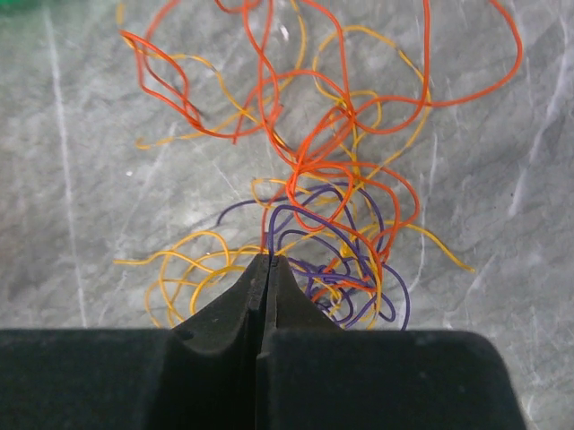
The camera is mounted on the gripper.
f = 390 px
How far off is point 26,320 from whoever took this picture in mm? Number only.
288
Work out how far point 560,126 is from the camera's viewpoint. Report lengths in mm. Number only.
192
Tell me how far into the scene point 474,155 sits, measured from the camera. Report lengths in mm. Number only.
203
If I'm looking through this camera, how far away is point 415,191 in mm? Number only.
212
